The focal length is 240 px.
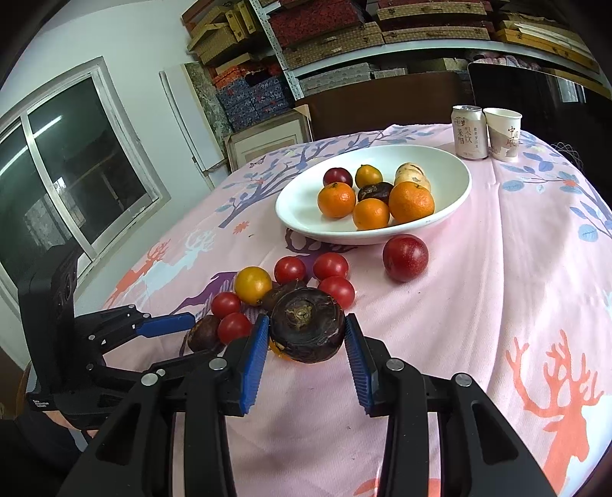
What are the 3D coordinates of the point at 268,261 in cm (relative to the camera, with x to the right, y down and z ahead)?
(-4.6, 0.1, 27.5)

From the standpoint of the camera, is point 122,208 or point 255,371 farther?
point 122,208

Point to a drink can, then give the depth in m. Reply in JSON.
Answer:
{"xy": [469, 132], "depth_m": 0.270}

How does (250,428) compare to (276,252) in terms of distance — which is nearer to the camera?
(250,428)

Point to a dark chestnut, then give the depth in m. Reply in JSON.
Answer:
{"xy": [306, 331], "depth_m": 0.112}

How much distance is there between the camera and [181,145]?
1.21m

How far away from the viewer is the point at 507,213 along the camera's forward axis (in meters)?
0.19

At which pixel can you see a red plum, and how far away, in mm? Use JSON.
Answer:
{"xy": [406, 258], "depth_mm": 169}

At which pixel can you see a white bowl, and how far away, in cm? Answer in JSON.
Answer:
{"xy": [298, 214], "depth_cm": 30.3}

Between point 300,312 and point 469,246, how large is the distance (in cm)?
17.2

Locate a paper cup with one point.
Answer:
(504, 134)

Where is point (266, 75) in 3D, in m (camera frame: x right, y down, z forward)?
(-0.285, -1.264, 1.223)

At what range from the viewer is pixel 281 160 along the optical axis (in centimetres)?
59.4

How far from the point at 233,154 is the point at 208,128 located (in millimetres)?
274

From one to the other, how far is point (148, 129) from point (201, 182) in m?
0.53

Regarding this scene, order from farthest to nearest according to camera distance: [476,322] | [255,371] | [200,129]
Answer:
[200,129] > [476,322] > [255,371]

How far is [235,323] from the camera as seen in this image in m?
0.19

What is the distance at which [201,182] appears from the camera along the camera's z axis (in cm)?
138.1

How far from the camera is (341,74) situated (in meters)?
0.93

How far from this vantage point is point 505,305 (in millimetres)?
128

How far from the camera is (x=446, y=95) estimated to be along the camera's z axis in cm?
72.9

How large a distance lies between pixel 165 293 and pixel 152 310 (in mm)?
34
